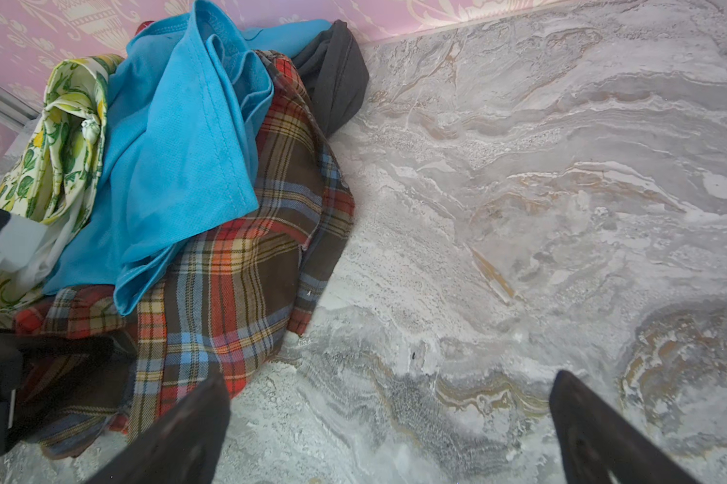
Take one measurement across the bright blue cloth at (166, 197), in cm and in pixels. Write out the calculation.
Actual span ≈ 21.0 cm
Edge pixels: (130, 312), (224, 13)
Apparent span = √((224 − 130)² + (312 − 13)²) = 313 px
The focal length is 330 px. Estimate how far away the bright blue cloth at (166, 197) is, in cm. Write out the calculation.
Depth = focal length × actual span / apparent span = 330 × 21.0 / 313 = 22.1 cm
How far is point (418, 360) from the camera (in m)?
0.252
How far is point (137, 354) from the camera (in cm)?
26.8
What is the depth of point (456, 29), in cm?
41.3
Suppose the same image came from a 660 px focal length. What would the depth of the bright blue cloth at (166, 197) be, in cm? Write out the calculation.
Depth = focal length × actual span / apparent span = 660 × 21.0 / 313 = 44.3 cm
